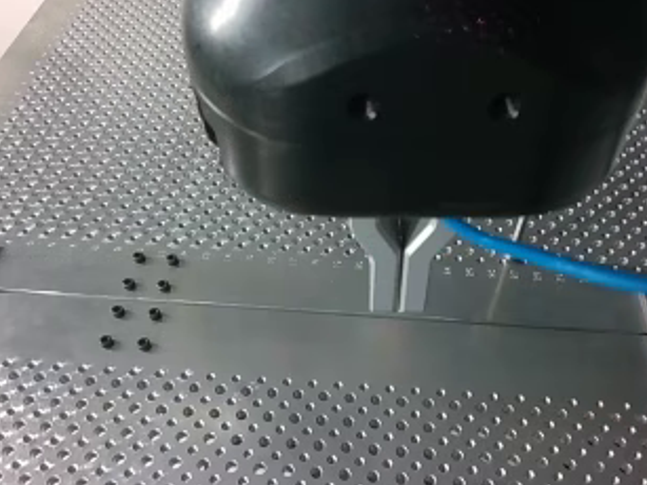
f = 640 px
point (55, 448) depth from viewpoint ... 462 mm
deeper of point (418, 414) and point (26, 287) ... point (26, 287)
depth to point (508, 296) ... 550 mm
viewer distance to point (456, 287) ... 557 mm
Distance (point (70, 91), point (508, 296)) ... 542 mm
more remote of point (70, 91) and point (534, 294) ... point (70, 91)
